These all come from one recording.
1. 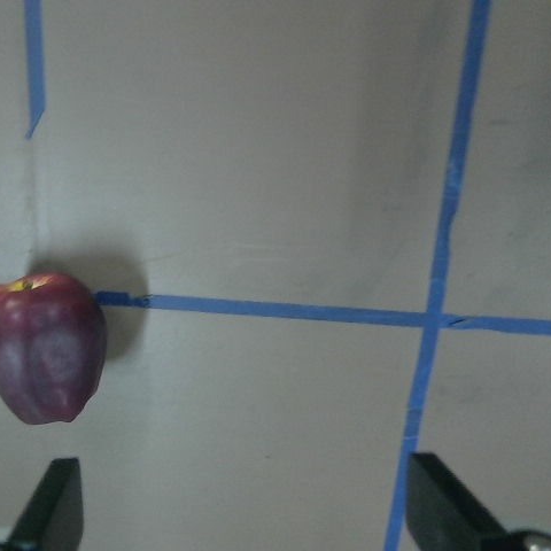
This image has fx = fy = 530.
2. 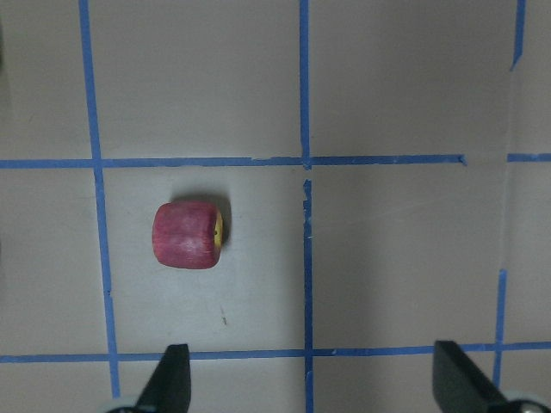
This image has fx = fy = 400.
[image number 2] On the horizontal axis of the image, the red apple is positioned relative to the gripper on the left.
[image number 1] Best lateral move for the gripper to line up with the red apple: left.
